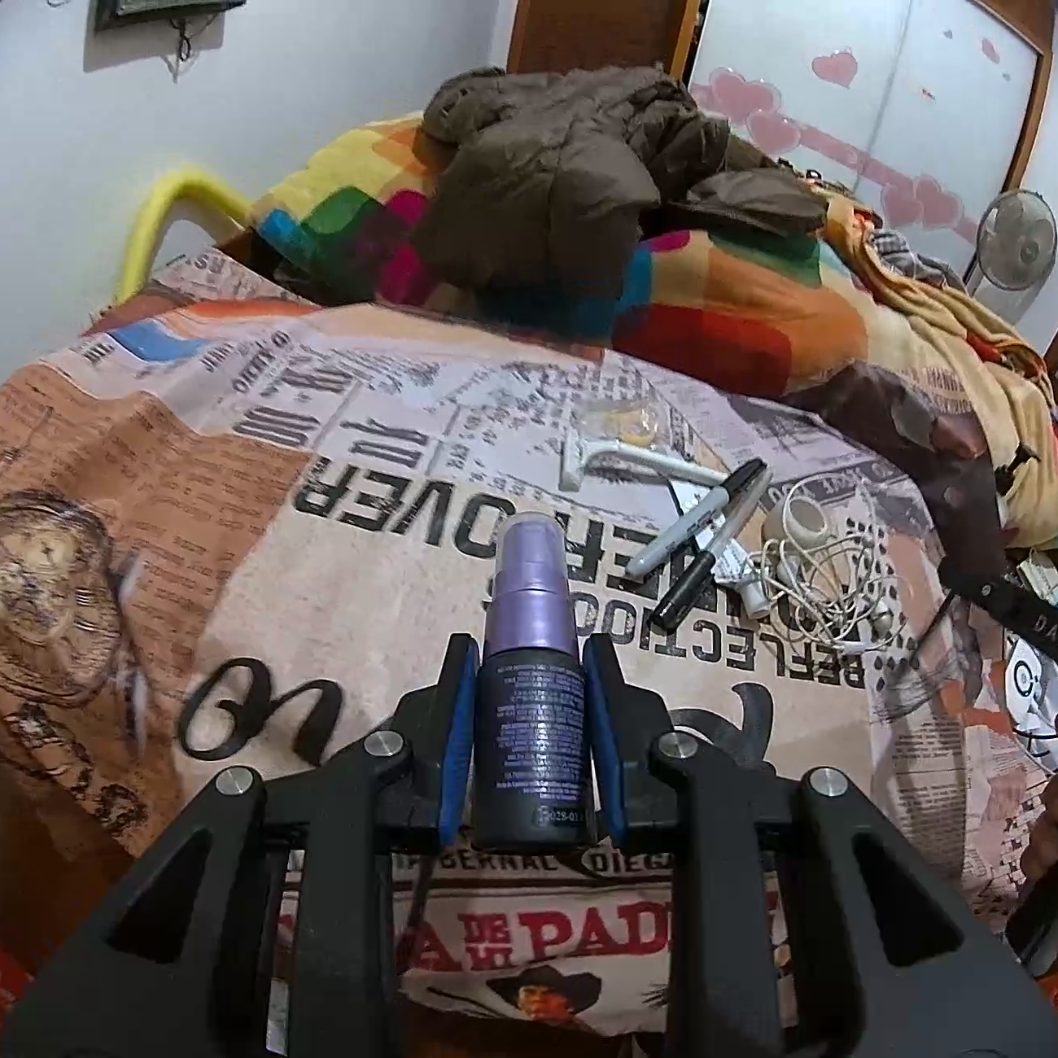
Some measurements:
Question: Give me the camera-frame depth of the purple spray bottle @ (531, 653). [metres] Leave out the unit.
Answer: 0.11

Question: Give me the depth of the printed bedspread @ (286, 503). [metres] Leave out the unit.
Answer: 0.25

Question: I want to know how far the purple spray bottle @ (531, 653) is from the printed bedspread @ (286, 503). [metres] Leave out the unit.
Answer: 0.20

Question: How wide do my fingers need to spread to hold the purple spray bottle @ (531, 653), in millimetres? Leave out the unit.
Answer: 23

